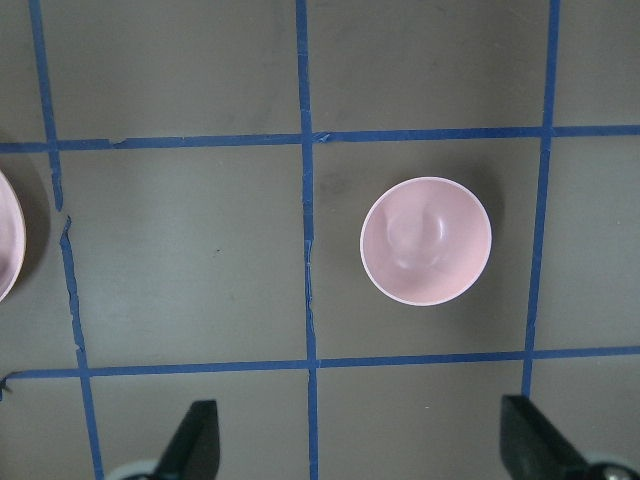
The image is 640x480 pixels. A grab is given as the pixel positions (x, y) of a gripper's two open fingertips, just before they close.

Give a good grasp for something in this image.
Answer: [[438, 223], [487, 198]]

